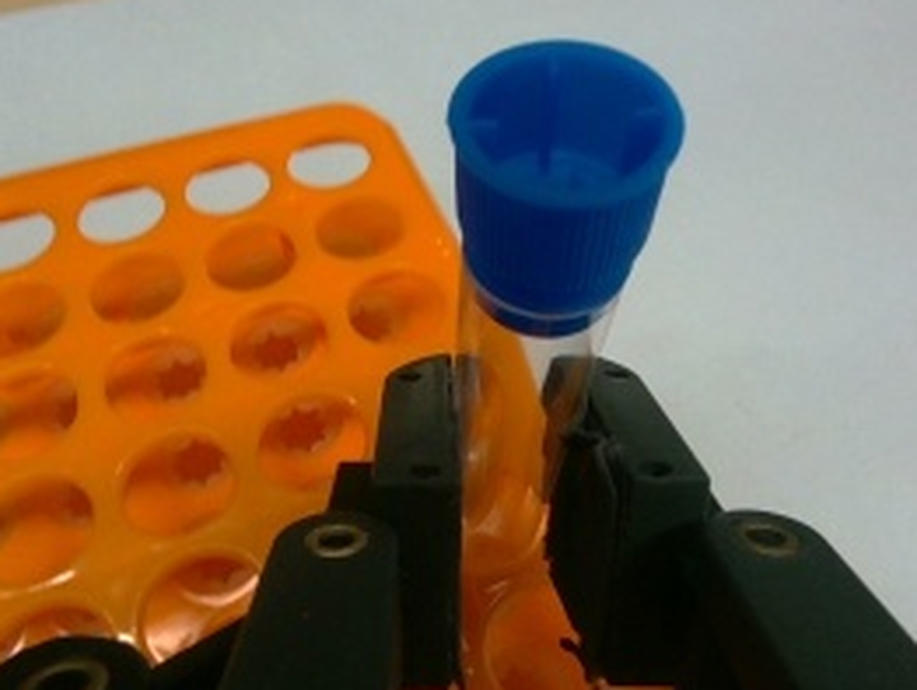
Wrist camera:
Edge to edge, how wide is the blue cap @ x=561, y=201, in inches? 0.5 inches or so.
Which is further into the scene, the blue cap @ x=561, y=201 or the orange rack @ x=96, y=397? That's the orange rack.
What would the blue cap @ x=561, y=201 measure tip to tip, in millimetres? It's about 20 millimetres long.
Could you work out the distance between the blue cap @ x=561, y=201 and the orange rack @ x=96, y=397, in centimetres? approx 11.0 centimetres
